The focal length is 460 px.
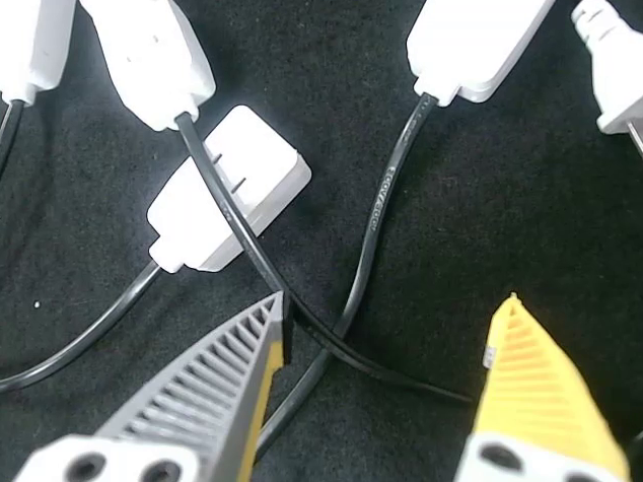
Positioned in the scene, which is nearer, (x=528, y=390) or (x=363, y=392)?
(x=528, y=390)

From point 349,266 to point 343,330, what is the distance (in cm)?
2.0

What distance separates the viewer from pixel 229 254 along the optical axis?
0.150 m

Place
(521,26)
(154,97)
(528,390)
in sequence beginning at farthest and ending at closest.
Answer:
1. (154,97)
2. (521,26)
3. (528,390)

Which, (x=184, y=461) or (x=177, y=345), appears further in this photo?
(x=177, y=345)

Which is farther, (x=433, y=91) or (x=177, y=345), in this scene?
(x=177, y=345)

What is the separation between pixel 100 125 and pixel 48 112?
0.095ft

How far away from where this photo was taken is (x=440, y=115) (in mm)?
148

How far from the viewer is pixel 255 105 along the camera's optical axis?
16.6 cm

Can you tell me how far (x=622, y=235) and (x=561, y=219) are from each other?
1.6 centimetres

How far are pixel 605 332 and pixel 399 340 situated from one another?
0.055 meters

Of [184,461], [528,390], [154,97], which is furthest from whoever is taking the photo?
[154,97]

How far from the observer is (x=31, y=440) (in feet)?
0.551

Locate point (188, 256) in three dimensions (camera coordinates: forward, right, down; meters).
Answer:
(0.143, -0.042, 0.005)

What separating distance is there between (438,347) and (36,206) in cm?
16.4

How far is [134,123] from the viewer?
17.9 centimetres

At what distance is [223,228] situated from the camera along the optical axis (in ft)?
0.465

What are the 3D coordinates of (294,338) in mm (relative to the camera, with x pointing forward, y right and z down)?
(149, -9, 31)

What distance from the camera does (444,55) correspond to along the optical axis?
0.430 ft

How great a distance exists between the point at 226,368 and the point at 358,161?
84 millimetres

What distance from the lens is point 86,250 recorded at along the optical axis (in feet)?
0.576

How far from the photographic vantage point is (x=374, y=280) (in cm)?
14.6

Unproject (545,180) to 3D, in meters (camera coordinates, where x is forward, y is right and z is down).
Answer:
(0.137, 0.066, -0.018)
